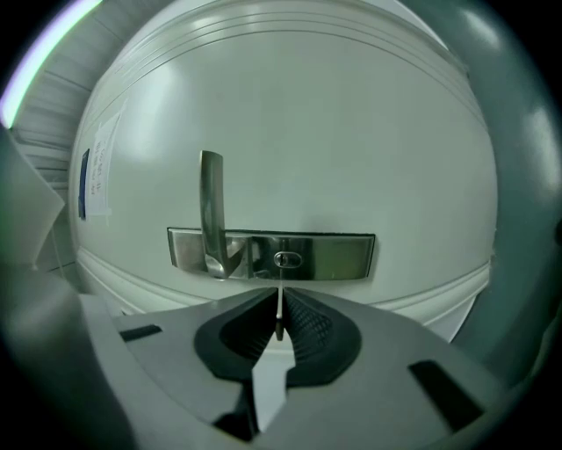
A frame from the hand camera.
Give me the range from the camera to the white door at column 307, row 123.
about 6.0 inches
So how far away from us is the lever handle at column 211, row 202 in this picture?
about 4.6 inches
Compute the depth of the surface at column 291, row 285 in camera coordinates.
about 7.3 inches
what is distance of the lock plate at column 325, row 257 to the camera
about 6.7 inches
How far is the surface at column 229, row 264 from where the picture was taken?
about 5.6 inches
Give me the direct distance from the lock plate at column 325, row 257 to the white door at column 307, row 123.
about 7.3 inches
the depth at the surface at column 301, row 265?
about 6.8 inches
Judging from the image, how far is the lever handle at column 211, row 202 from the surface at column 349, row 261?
about 7.3 inches
